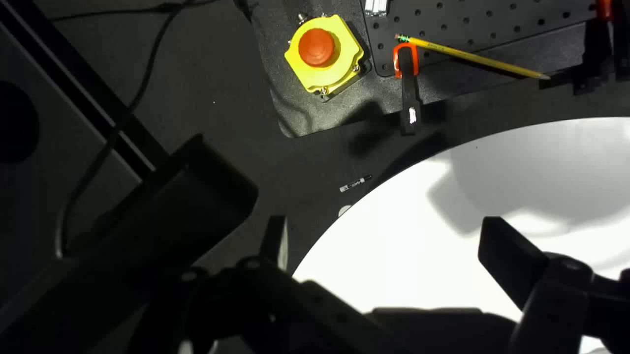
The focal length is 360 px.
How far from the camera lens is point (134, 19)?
1416 millimetres

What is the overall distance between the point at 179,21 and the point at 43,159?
87.7 cm

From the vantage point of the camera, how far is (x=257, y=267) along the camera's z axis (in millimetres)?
113

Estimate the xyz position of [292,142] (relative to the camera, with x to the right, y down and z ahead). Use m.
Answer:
(-0.094, -0.138, 1.364)

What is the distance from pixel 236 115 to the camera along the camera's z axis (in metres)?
1.398

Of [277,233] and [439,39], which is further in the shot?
[439,39]

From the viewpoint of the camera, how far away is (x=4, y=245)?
1716 millimetres

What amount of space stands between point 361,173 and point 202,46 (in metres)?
0.779

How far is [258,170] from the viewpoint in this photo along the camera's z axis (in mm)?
1415

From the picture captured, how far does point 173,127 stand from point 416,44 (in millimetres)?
1251

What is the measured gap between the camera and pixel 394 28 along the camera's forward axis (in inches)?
17.74

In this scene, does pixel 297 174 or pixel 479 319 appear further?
pixel 297 174

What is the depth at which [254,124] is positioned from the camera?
1.384 m

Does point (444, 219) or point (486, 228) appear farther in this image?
point (444, 219)

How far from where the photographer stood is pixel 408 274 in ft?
1.796

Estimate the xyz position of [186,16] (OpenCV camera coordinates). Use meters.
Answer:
(-0.500, -0.623, 1.384)

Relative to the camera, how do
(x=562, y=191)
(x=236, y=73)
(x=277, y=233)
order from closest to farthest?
(x=277, y=233)
(x=562, y=191)
(x=236, y=73)

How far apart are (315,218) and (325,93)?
38.57 inches

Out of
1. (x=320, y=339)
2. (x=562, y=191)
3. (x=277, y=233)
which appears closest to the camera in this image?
(x=320, y=339)

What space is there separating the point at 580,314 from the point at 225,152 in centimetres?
142.0

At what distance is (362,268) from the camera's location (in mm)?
563

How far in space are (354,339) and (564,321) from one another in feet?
0.164

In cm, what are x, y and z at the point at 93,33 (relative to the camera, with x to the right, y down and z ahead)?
(-90.6, -59.2, 146.1)
